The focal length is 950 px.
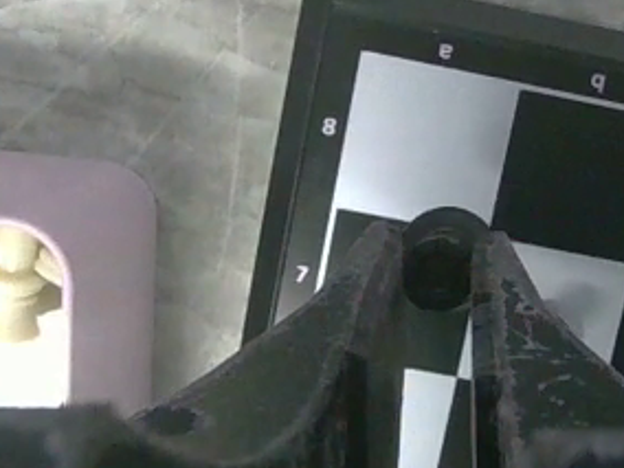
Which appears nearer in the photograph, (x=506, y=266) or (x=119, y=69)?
(x=506, y=266)

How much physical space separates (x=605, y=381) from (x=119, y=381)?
0.134 metres

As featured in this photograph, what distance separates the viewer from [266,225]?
203 millimetres

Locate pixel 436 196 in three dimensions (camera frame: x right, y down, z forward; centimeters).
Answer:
(2.6, -0.8, 19.6)

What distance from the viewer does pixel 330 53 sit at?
19.1 cm

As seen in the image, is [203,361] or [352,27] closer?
[352,27]

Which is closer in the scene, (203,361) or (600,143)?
(600,143)

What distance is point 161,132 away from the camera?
21.7 centimetres

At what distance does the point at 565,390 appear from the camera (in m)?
0.085

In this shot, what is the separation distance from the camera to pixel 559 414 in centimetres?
8.0

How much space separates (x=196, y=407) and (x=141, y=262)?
131mm

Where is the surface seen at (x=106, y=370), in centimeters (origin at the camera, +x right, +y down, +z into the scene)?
(-3.8, 2.5, 19.4)

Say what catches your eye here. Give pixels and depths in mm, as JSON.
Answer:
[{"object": "lavender tray", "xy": [115, 266], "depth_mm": 196}]

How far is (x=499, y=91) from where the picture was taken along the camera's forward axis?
188mm

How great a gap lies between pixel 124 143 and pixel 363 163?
5.6 cm

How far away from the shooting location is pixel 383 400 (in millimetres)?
110

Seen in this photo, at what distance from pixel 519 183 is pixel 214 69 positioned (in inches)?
2.81

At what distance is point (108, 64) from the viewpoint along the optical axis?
8.45 inches
